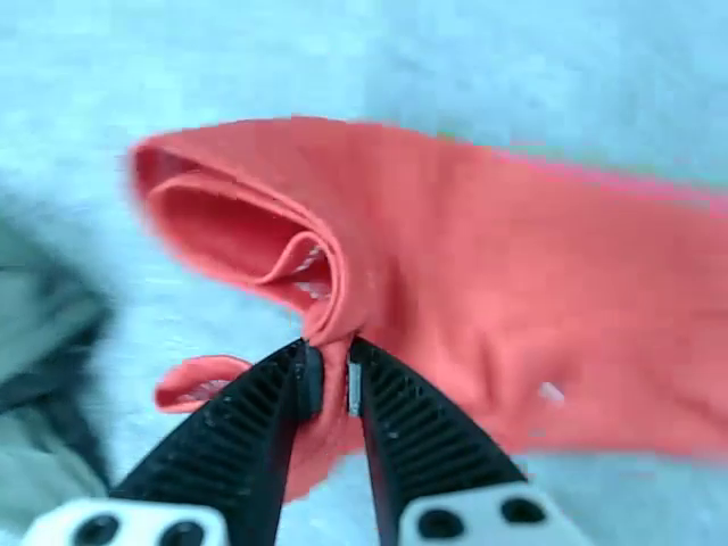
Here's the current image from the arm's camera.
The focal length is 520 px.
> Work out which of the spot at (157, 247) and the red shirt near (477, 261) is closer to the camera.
The closer one is the red shirt near (477, 261).
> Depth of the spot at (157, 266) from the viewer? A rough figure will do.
It's 9 in away.
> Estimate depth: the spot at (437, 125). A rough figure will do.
It's about 9 in away.
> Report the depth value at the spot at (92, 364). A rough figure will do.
Close to 9 in.
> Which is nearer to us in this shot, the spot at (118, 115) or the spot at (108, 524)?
the spot at (108, 524)
